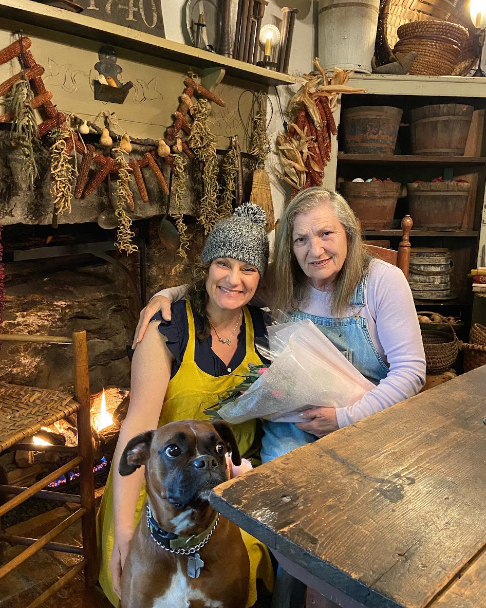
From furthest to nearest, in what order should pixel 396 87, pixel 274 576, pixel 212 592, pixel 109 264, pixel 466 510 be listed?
pixel 396 87 → pixel 109 264 → pixel 274 576 → pixel 212 592 → pixel 466 510

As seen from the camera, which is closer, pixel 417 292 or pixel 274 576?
pixel 274 576

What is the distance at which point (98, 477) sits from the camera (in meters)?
2.43

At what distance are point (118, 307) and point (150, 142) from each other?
2.71 feet

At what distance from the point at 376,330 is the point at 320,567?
1.07 metres

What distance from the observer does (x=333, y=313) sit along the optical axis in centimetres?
165

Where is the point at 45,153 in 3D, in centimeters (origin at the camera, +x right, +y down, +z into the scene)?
(-73, -56, 193)

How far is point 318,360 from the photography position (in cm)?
132

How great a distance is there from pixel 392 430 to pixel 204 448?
0.40 meters

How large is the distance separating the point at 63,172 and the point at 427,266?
2.25 meters

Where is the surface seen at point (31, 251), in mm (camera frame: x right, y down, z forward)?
(-937, -234, 2289)

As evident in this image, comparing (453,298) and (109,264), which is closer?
(109,264)

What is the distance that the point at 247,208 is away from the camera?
5.49 feet

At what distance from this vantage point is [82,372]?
1701mm

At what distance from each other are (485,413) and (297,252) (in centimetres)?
76

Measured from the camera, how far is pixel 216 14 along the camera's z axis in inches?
98.8

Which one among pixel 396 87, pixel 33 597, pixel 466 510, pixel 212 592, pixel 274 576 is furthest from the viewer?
pixel 396 87

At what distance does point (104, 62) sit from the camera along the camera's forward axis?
6.76 feet

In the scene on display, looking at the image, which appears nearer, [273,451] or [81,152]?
[273,451]

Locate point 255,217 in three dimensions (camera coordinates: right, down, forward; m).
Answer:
(0.04, -0.28, 1.65)

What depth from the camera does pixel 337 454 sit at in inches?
34.4

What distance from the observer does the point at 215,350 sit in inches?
62.2

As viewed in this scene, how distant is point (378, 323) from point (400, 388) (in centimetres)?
23
